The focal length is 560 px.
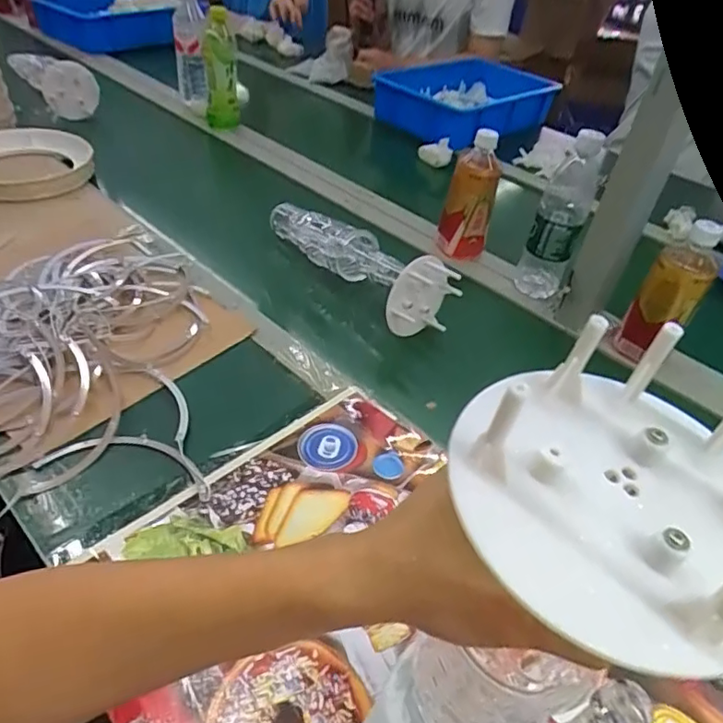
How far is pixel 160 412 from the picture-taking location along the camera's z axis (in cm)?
58.0

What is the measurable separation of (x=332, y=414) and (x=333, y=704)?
27.4cm

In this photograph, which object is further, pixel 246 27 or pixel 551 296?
pixel 246 27

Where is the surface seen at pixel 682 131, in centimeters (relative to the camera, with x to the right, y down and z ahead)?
(34.5, -24.7, 60.3)

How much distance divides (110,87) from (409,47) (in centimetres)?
94.4

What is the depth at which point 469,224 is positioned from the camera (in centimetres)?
84.6

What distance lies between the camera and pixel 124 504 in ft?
1.64

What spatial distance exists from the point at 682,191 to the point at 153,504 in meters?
1.37

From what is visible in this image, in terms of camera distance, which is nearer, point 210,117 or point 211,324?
point 211,324

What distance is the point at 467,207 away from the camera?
82.8 cm

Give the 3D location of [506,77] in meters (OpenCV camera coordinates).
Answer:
(0.382, -0.748, 1.478)

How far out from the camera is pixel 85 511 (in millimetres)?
497

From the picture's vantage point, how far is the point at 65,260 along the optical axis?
0.72 m

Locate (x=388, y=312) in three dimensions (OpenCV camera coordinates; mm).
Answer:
(33, -60, 684)

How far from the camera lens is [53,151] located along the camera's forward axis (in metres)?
0.97

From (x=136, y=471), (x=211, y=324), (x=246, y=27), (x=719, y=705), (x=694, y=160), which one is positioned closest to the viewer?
(x=719, y=705)

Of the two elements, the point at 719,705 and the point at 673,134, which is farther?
the point at 673,134

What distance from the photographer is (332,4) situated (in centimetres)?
230.6

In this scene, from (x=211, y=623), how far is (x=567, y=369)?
17.5cm

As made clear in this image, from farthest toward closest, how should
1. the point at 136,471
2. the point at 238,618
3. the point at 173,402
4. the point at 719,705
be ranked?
the point at 173,402
the point at 136,471
the point at 719,705
the point at 238,618

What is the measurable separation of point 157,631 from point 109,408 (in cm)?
38.2

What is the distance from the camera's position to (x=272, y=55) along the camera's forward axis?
1.91 metres

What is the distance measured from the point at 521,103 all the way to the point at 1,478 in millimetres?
1252
